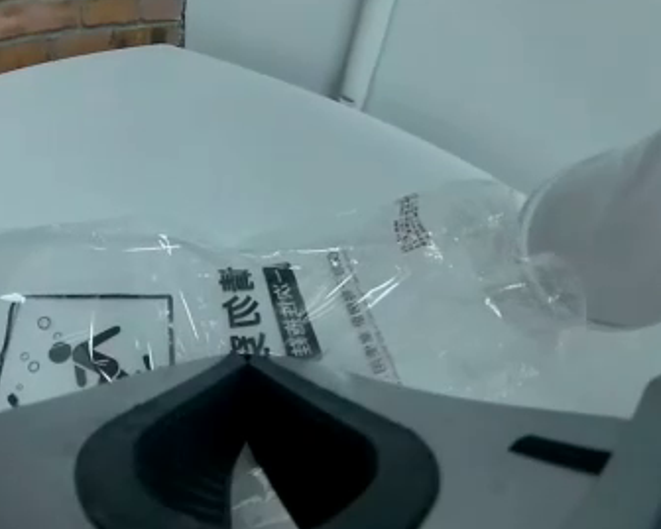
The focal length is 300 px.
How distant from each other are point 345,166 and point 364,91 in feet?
0.80

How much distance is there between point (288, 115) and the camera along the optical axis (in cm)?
31.4

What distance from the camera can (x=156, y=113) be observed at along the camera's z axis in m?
0.23

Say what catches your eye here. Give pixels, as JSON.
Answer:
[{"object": "bag", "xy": [105, 293]}]

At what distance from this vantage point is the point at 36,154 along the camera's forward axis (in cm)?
13.8

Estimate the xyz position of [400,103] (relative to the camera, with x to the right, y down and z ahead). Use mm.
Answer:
(119, -245, 434)

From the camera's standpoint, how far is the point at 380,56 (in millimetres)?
397

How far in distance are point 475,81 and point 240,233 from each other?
0.41 meters

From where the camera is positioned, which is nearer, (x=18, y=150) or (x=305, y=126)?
(x=18, y=150)

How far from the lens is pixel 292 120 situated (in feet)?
1.00

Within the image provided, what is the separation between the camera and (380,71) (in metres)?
0.41

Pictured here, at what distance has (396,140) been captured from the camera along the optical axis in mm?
362

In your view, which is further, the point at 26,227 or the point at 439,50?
the point at 439,50

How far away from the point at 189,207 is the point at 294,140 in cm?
14.7

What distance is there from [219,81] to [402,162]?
0.858ft

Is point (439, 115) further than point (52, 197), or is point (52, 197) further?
point (439, 115)

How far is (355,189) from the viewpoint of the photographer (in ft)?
0.80

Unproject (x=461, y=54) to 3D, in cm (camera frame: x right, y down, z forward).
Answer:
(20.0, -28.0, 35.8)
